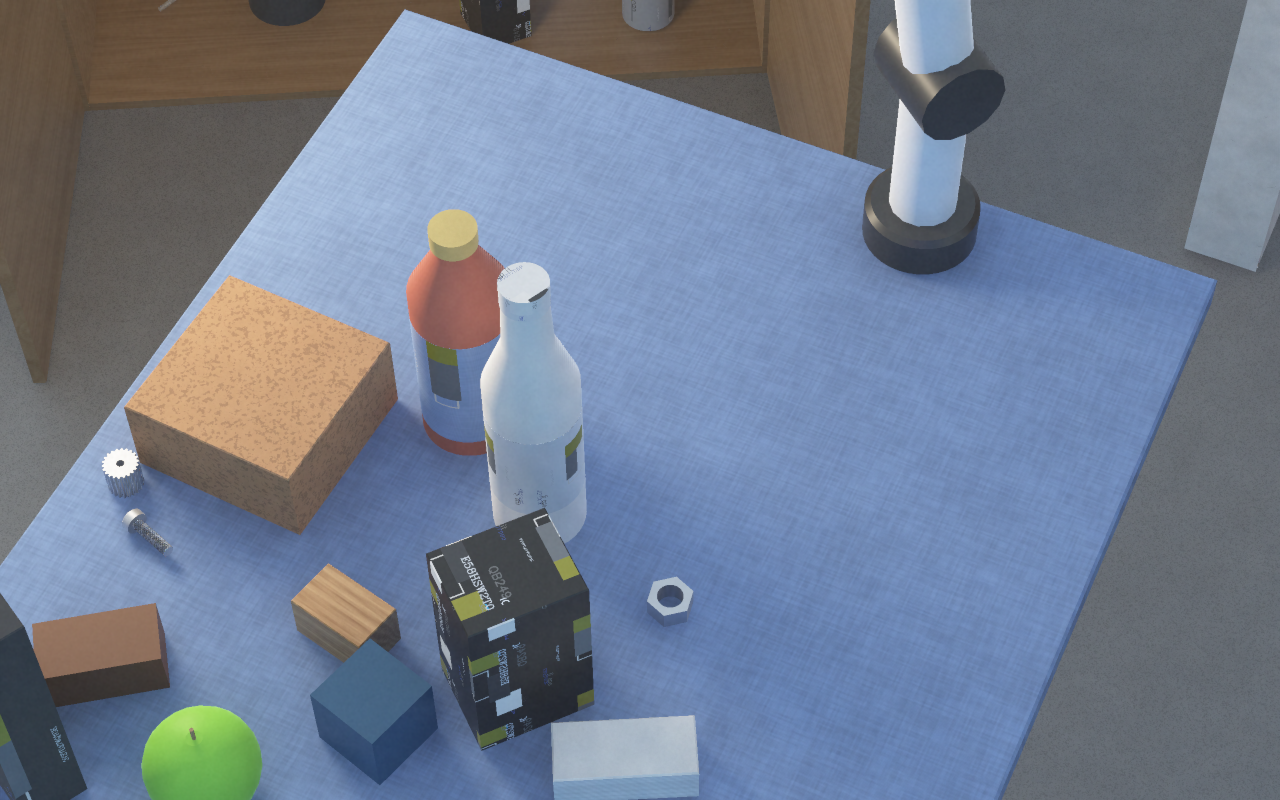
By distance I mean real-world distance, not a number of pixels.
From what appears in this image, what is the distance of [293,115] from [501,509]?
1.471 meters

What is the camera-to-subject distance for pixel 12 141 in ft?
8.541

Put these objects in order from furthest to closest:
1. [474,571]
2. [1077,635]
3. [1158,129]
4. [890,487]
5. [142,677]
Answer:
1. [1158,129]
2. [1077,635]
3. [890,487]
4. [142,677]
5. [474,571]

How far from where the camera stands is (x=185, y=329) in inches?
67.39

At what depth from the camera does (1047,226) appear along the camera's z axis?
1760mm

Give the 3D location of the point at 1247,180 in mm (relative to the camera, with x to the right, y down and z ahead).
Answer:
(649, -234, 2706)

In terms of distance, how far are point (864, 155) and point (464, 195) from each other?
1208 mm

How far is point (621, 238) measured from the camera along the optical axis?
1.756m

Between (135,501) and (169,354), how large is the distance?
97mm

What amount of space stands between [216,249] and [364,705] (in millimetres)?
1441

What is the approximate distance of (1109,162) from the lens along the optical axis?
2.909 m

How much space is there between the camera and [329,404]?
1.596m

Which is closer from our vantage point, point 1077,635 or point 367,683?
point 367,683

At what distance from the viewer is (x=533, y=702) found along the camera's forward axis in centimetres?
150.1

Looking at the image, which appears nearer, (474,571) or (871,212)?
(474,571)

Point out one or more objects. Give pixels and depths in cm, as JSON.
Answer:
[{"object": "nut", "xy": [670, 590], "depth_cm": 157.6}, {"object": "block", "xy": [102, 654], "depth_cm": 152.0}]

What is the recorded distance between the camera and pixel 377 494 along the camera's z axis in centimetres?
163.0

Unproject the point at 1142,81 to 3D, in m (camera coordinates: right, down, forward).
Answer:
(0.592, -0.375, 2.985)
